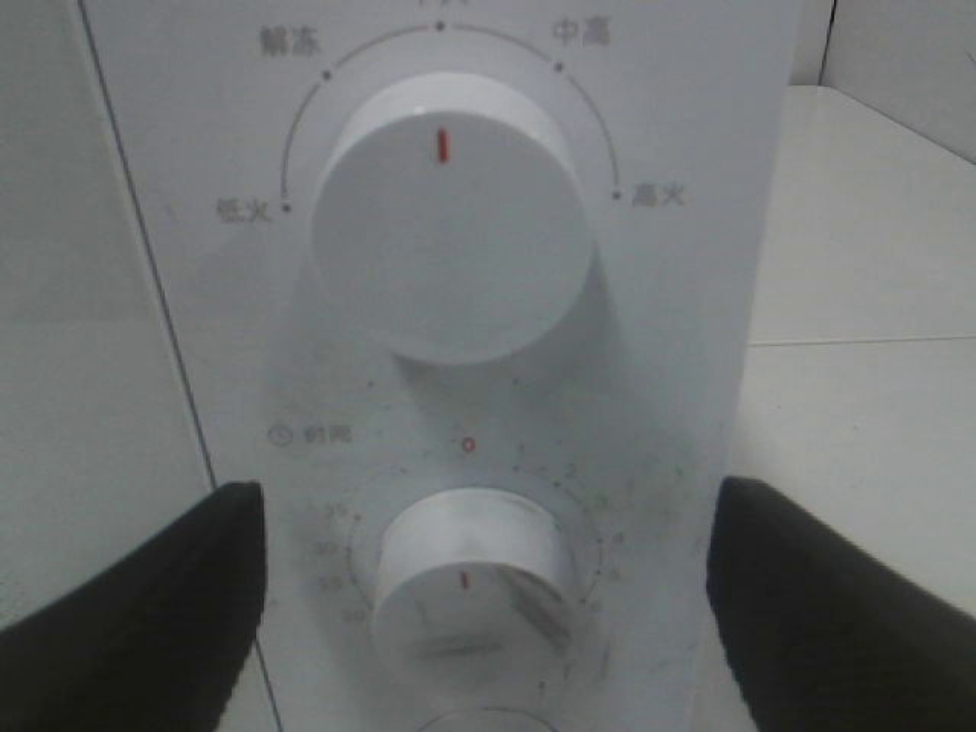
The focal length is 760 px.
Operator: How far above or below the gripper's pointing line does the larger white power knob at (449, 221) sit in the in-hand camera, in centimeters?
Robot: up 5.1
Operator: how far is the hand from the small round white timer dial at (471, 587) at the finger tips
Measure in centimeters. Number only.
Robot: 1.4
